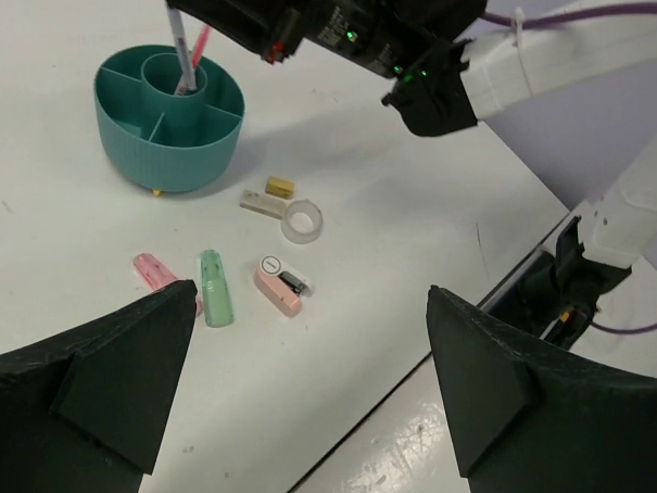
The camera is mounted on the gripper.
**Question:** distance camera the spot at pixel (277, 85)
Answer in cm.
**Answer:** about 63.8 centimetres

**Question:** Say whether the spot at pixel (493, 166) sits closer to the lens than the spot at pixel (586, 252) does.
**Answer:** nope

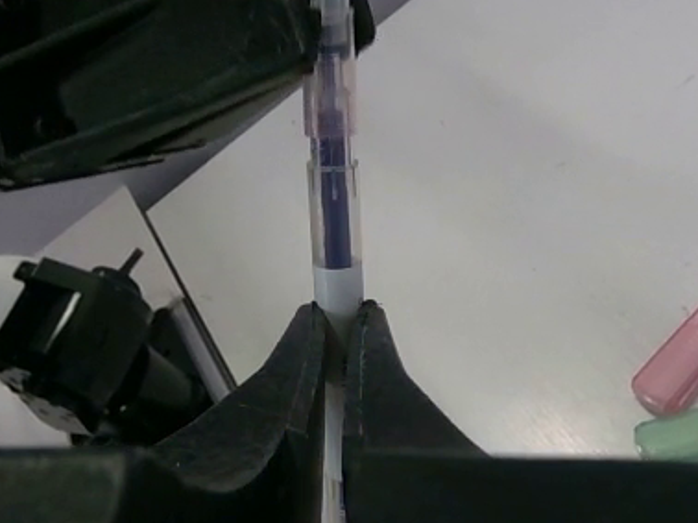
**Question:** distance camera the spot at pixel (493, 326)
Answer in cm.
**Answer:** about 44.5 centimetres

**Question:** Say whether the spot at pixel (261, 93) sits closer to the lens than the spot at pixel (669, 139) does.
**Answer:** yep

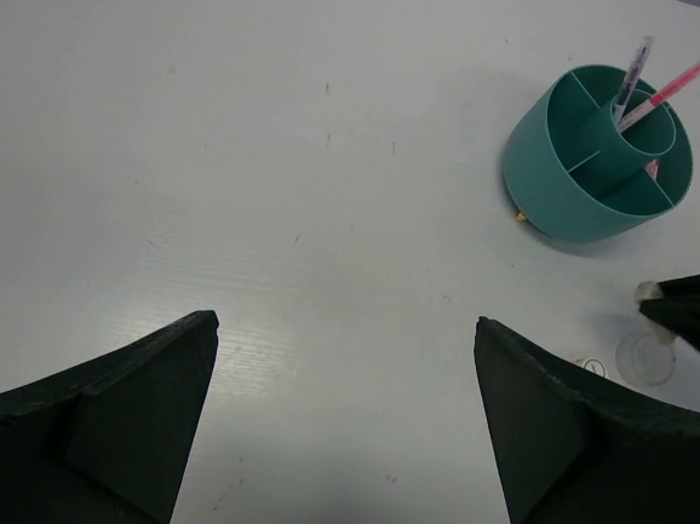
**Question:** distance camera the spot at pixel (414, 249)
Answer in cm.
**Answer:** about 43.3 centimetres

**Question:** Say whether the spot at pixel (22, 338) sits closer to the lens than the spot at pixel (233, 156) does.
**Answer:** yep

